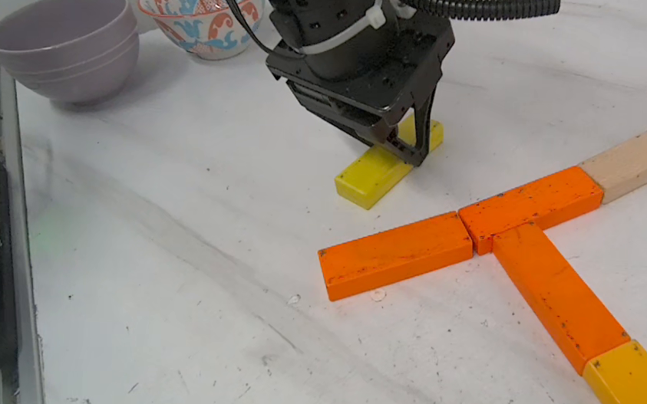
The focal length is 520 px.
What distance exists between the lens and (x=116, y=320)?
32.6 cm

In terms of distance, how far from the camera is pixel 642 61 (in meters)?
0.415

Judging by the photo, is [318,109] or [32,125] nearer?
[318,109]

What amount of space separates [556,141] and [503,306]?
152 mm

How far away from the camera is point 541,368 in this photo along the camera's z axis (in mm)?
243

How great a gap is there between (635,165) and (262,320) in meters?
0.255

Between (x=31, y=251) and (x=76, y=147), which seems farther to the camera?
(x=76, y=147)

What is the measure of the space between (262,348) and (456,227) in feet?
0.429

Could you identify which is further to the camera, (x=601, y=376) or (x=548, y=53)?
(x=548, y=53)

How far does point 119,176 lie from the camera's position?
1.407ft

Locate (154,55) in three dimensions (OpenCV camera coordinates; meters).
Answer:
(-0.164, -0.136, 0.571)

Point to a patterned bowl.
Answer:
(197, 11)

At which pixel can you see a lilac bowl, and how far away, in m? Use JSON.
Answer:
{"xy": [63, 45], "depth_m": 0.452}

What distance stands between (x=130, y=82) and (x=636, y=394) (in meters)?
0.492

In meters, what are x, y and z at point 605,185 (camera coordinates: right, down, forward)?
(0.181, -0.011, 0.308)

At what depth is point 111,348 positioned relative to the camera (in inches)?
12.23

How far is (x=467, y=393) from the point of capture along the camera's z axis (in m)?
0.243

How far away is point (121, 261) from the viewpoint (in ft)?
1.188

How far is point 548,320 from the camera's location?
0.832 feet
